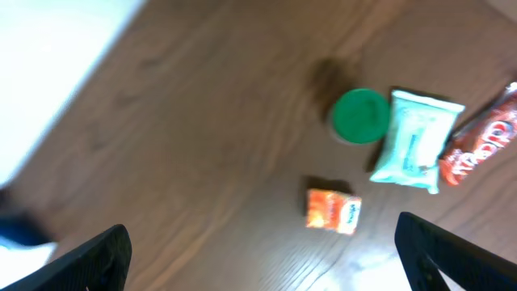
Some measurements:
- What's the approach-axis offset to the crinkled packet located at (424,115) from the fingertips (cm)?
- 27.0cm along the approach axis.
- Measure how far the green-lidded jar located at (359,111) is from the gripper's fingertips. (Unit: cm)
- My estimate: 25.8cm.
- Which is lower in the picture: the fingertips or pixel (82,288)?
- In the picture, pixel (82,288) appears lower than the fingertips.
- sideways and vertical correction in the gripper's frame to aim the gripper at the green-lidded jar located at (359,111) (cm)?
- Shift 12.1cm to the right and 2.2cm down.
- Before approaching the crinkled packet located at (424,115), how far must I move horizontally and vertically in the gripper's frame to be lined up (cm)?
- Go 22.9cm to the right and 4.1cm down.
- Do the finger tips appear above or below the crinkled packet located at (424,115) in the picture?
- The finger tips appear below the crinkled packet located at (424,115) in the picture.
